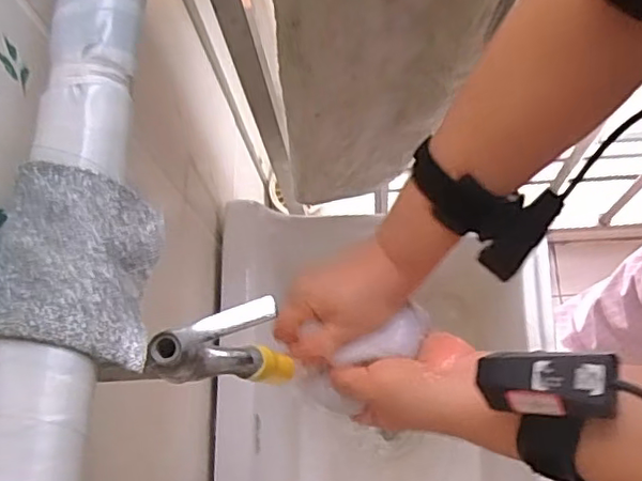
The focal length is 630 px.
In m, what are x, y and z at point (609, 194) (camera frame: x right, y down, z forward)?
(0.494, -0.079, 1.070)

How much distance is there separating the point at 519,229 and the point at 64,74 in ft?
0.969

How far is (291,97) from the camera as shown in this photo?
2.088 ft

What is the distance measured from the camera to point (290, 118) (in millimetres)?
664

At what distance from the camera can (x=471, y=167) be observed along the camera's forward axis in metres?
0.395

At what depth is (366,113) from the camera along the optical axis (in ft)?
2.252

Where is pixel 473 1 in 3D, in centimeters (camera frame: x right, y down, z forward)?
(12.6, -19.5, 53.2)

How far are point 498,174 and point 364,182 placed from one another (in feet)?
1.404

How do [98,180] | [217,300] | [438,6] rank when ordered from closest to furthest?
1. [98,180]
2. [438,6]
3. [217,300]

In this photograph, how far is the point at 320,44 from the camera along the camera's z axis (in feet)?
1.872

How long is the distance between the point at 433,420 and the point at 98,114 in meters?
0.267

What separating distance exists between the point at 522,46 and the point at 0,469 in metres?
0.324

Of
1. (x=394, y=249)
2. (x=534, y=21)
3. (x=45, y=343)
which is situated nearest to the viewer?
(x=45, y=343)

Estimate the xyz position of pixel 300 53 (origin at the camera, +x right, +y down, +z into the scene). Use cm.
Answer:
(-1.7, -16.3, 57.5)

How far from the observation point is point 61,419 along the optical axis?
10.20 inches

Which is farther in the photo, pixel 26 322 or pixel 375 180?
pixel 375 180

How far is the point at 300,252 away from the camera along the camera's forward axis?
82.5 cm

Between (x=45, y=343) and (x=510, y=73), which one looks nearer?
(x=45, y=343)

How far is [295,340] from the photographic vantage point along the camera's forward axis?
0.463 meters

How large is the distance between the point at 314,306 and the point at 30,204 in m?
0.204

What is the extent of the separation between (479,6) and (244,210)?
1.276ft

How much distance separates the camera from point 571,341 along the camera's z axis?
1.087 meters
